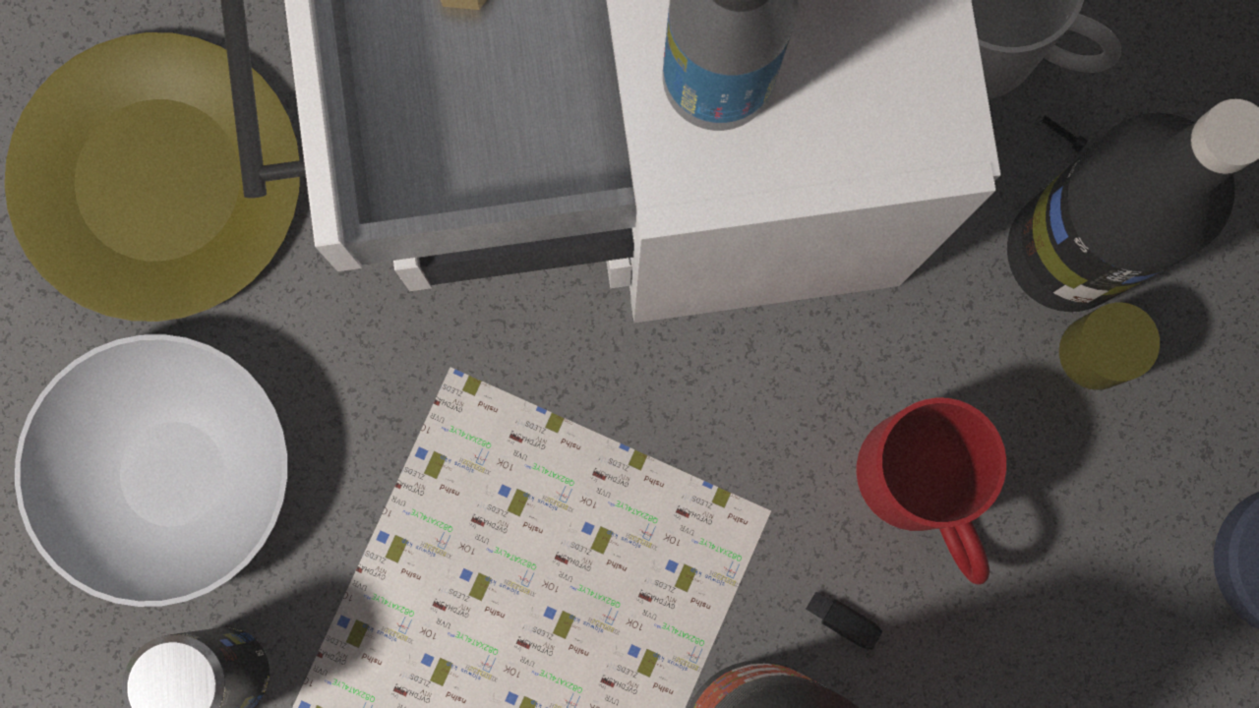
The estimated depth of the mug at 935,475 from the camera is 109 cm.
Between the spot at 38,214 and the spot at 556,159, the one lying at greater depth is the spot at 38,214.
The USB stick at 845,620 appears at a camera distance of 108 cm.
The bowl at 150,470 sits 109 cm from the camera.
